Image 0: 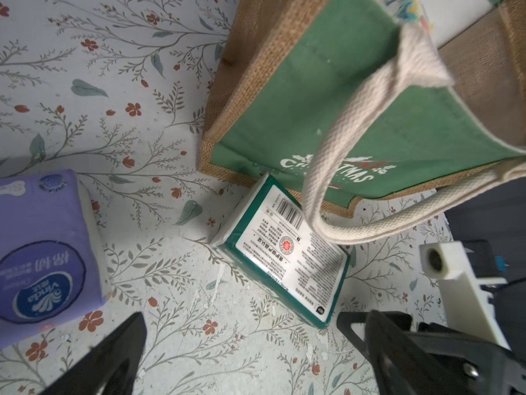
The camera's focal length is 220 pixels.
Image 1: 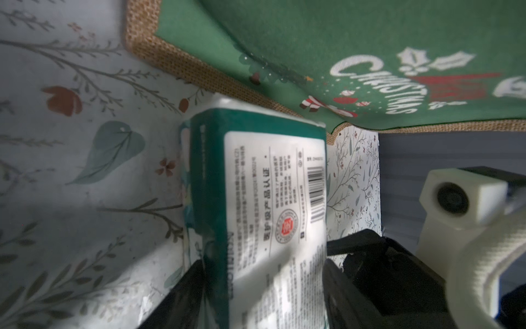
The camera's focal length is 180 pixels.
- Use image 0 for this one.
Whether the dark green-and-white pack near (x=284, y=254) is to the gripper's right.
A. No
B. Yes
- B. Yes
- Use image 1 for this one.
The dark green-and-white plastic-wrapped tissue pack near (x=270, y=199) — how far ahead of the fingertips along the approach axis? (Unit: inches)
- 0.4 inches
